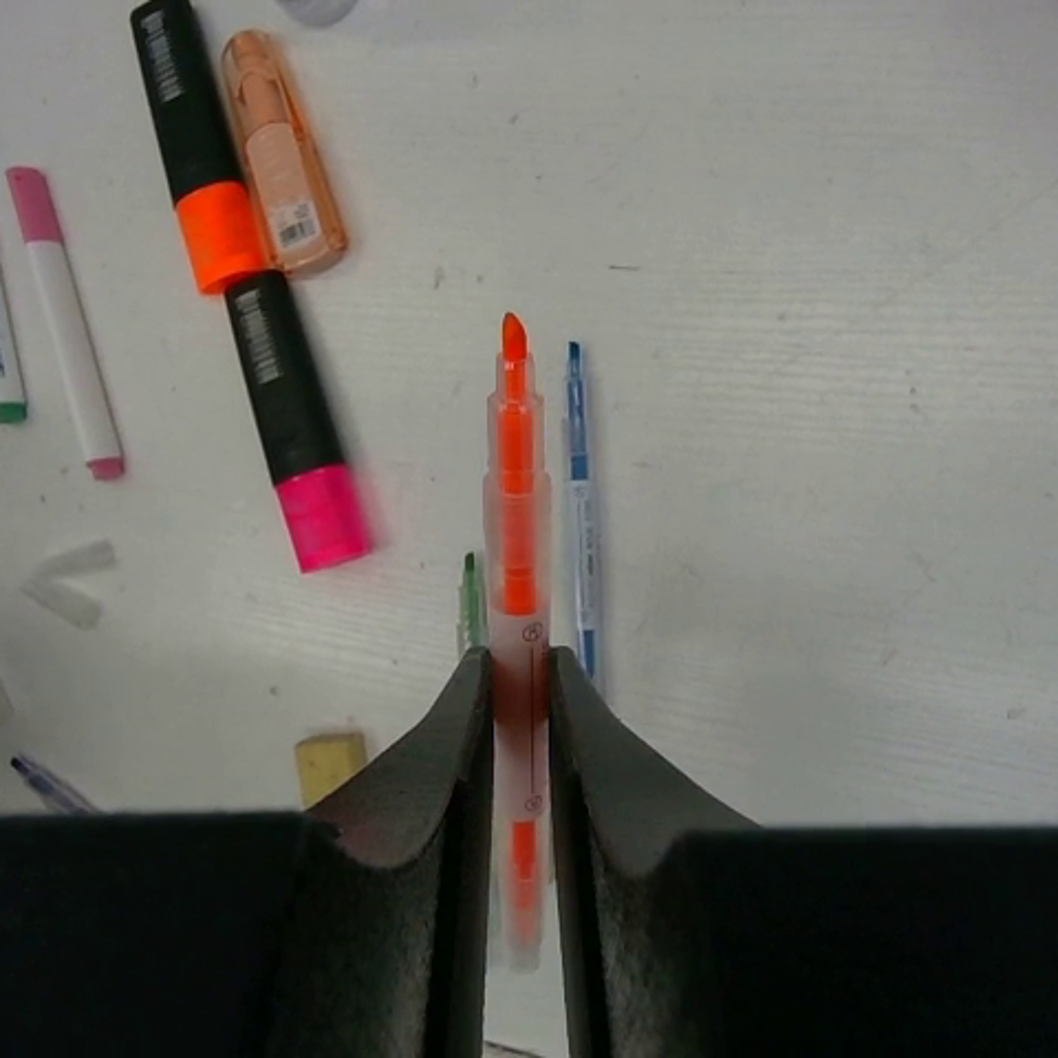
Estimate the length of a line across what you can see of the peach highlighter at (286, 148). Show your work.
Real size: about 2.5 cm
Opposite edges: (243, 162), (313, 140)
Apparent size = sqrt((313 - 243)^2 + (162 - 140)^2) = 73 px
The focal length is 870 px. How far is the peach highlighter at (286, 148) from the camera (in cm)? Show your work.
Distance from the camera = focal length * real size / apparent size = 870 * 2.5 / 73 = 29.8 cm
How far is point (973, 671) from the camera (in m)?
0.26
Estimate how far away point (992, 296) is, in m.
0.25
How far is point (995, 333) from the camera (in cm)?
25.2
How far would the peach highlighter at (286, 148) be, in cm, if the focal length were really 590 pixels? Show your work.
Distance from the camera = focal length * real size / apparent size = 590 * 2.5 / 73 = 20.2 cm
